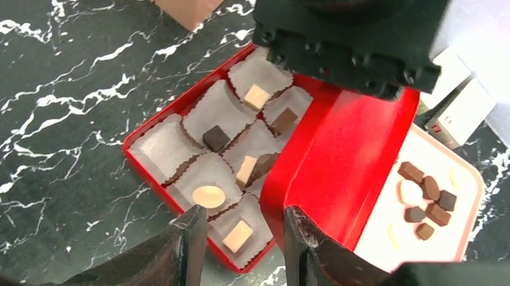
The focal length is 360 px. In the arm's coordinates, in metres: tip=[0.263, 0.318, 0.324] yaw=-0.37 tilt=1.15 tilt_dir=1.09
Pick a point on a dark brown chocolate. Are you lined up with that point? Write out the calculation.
Dark brown chocolate: pixel (216, 139)
Where the gripper would land if lowered straight down: (191, 249)
Gap right in the image ≈ 0.024 m
Gap up in the image ≈ 0.135 m
Image right, in the arm's axes = (cos(yaw), sin(yaw)) = (cos(-0.37), sin(-0.37)) = (0.932, -0.362)
Image up, in the arm's axes = (-sin(yaw), cos(yaw)) = (0.362, 0.932)
Move = gap right × image right + gap up × image up = 0.024 × (0.932, -0.362) + 0.135 × (0.362, 0.932) = (0.071, 0.117) m
New position = tip + move = (0.263, 0.318) + (0.071, 0.117) = (0.334, 0.435) m
Distance to move = √(0.071² + 0.117²) = 0.137 m
Lined up (within 0.02 m)? 0.137 ≥ 0.02, so no
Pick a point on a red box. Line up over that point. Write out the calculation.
Red box: pixel (345, 142)
Where the gripper would land if lowered straight down: (191, 249)
Gap right in the image ≈ 0.067 m
Gap up in the image ≈ 0.048 m
Image right, in the arm's axes = (cos(yaw), sin(yaw)) = (cos(-0.37), sin(-0.37)) = (0.932, -0.362)
Image up, in the arm's axes = (-sin(yaw), cos(yaw)) = (0.362, 0.932)
Move = gap right × image right + gap up × image up = 0.067 × (0.932, -0.362) + 0.048 × (0.362, 0.932) = (0.080, 0.020) m
New position = tip + move = (0.263, 0.318) + (0.080, 0.020) = (0.343, 0.338) m
Distance to move = √(0.080² + 0.020²) = 0.082 m
Lined up before moving (within 0.02 m)? 0.082 ≥ 0.02, so no
